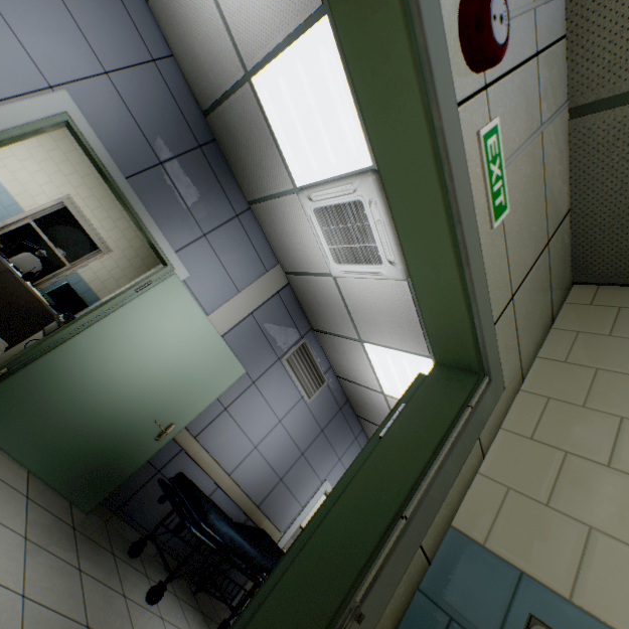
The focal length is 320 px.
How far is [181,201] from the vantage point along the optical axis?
3.49 m

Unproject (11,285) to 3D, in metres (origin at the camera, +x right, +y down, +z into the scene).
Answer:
(-4.51, -0.43, 4.78)

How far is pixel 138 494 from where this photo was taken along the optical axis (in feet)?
11.7

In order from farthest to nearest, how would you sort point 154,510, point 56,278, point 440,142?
point 56,278
point 154,510
point 440,142

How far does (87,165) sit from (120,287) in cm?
265

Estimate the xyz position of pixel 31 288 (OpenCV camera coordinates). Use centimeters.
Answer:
(-428, -40, 487)

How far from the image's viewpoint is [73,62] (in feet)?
9.14

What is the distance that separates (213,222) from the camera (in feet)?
12.3

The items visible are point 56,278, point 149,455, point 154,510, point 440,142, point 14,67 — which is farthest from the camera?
point 56,278

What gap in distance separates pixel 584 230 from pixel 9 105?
418cm

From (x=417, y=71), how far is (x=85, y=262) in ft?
26.8

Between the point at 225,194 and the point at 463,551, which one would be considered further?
the point at 225,194

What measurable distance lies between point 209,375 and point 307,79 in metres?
3.03

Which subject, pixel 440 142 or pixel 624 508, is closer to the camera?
pixel 440 142

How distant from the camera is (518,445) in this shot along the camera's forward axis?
4.58 ft

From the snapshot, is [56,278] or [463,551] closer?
[463,551]

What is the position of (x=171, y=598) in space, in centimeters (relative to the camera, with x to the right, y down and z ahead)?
(-147, 293, 331)

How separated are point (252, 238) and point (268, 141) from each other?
1.26m

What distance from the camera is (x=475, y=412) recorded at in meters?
1.26

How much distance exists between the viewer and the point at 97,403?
307 centimetres

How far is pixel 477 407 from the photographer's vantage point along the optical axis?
1.27 meters

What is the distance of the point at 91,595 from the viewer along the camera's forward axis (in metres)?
2.28

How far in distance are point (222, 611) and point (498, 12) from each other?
6147 millimetres
